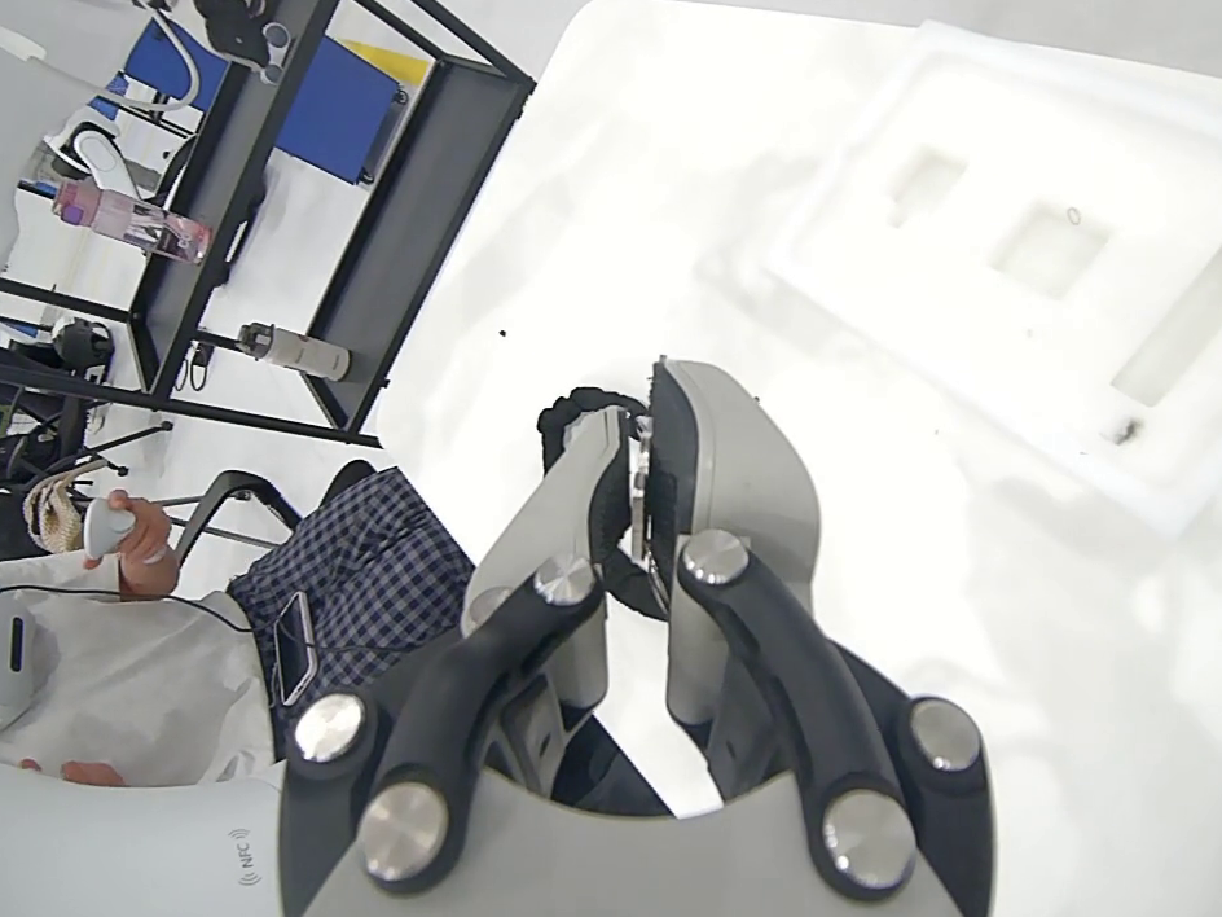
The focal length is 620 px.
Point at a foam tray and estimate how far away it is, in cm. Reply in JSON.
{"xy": [1146, 268], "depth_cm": 33.1}
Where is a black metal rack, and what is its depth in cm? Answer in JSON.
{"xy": [414, 202], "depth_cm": 125.8}
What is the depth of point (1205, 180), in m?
0.32
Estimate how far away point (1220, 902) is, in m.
0.28
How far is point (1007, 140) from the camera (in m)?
0.39
